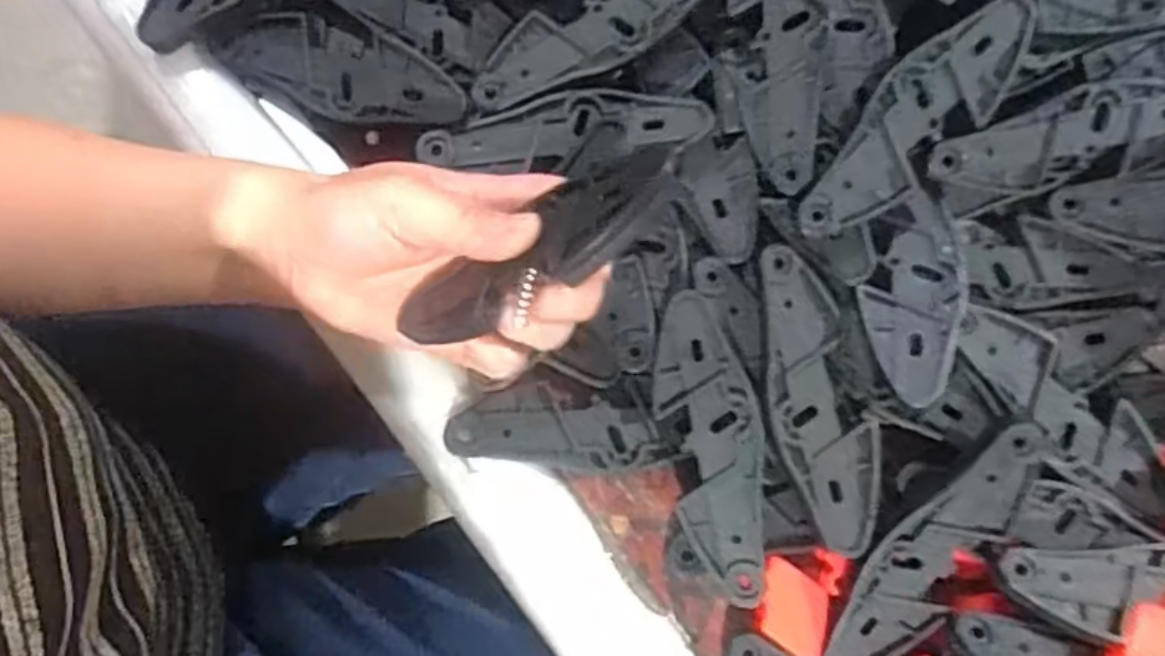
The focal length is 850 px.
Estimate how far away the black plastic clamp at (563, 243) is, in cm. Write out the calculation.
Endpoints: (413, 344), (671, 151)
Real size ~ 11.4 cm
Apparent size = sqrt((671 - 413)**2 + (344 - 151)**2) = 322 px
Distance = focal length * real size / apparent size = 850 * 11.4 / 322 = 30.1 cm
